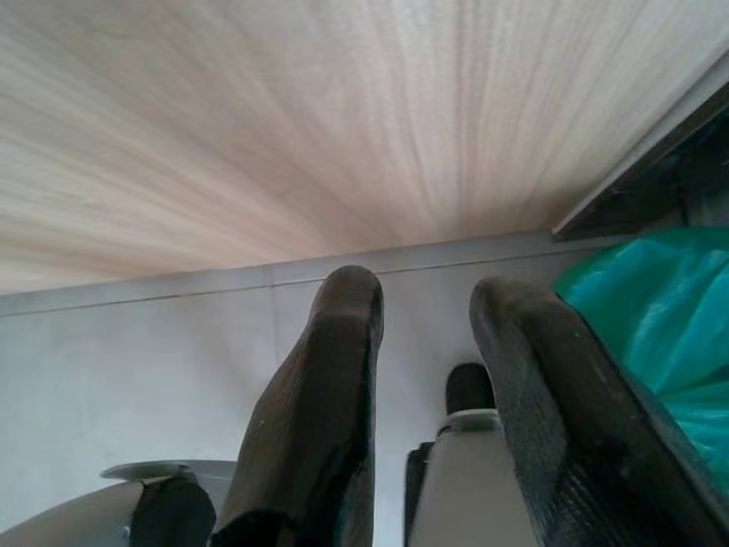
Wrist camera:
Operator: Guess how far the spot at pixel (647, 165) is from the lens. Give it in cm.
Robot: I'd say 36.2 centimetres.
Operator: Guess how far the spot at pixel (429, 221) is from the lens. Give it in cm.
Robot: I'd say 54.2 centimetres.
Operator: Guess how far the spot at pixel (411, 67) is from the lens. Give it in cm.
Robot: I'd say 21.4 centimetres.
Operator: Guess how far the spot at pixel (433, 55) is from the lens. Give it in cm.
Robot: I'd say 20.5 centimetres.
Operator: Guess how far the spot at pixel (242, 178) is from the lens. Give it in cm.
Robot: I'd say 34.3 centimetres.
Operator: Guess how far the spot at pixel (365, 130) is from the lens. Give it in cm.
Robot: I'd say 28.0 centimetres.
